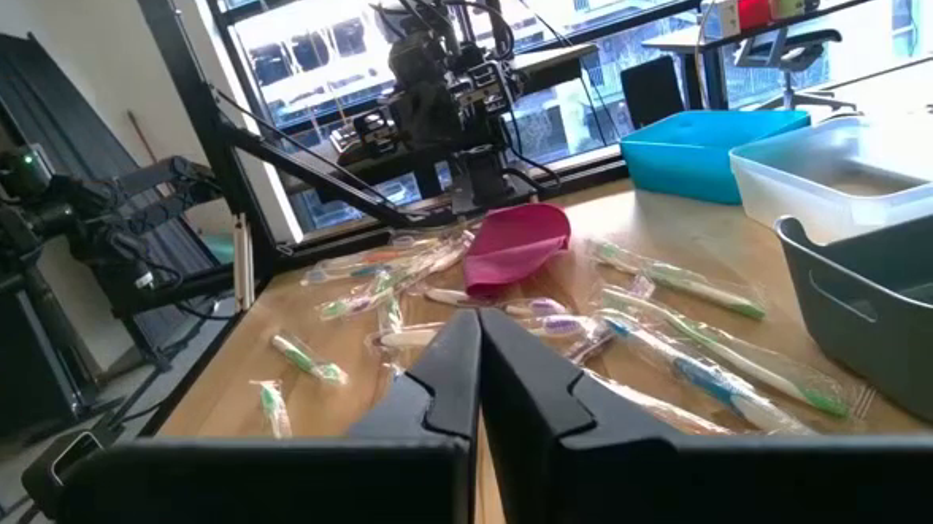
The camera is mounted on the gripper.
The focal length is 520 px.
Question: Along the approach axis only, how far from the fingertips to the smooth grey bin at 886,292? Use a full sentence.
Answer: The forward distance from the fingertips along the approach axis to the smooth grey bin at 886,292 is 4.8 inches.

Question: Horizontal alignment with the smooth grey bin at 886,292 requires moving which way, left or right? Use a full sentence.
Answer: Measured against the claw, the smooth grey bin at 886,292 lies right.

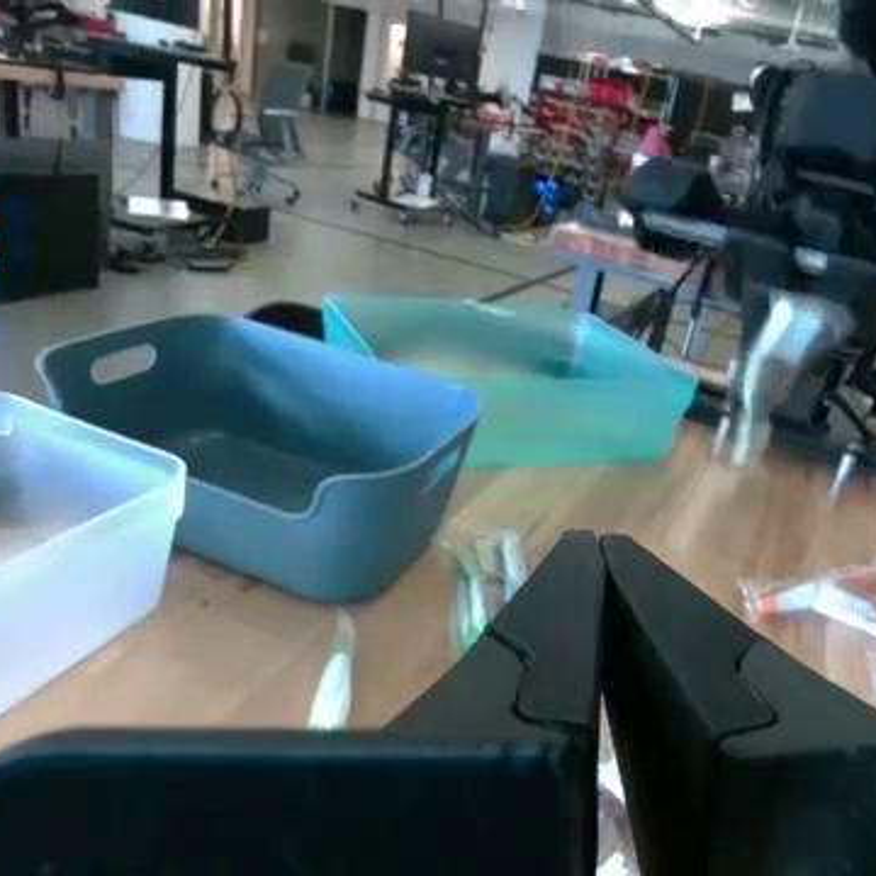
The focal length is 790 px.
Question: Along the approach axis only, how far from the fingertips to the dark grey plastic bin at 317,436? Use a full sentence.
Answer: The forward distance from the fingertips along the approach axis to the dark grey plastic bin at 317,436 is 14.7 inches.

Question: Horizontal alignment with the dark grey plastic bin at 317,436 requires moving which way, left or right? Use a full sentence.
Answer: Measured against the claw, the dark grey plastic bin at 317,436 lies left.

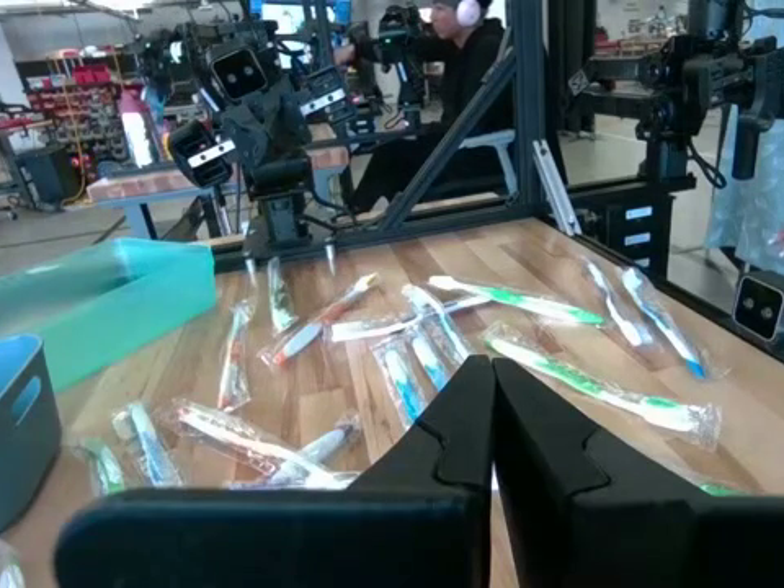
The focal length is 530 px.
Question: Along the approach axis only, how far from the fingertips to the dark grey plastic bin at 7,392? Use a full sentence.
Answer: The forward distance from the fingertips along the approach axis to the dark grey plastic bin at 7,392 is 7.4 inches.

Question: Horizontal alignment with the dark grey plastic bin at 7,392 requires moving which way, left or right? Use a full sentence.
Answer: Measured against the claw, the dark grey plastic bin at 7,392 lies left.

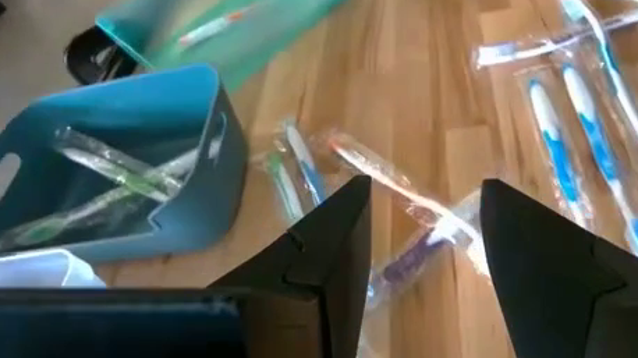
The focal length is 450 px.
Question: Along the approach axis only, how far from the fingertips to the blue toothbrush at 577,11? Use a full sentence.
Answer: The forward distance from the fingertips along the approach axis to the blue toothbrush at 577,11 is 12.7 inches.

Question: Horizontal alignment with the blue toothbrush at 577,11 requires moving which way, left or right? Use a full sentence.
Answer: Measured against the claw, the blue toothbrush at 577,11 lies right.

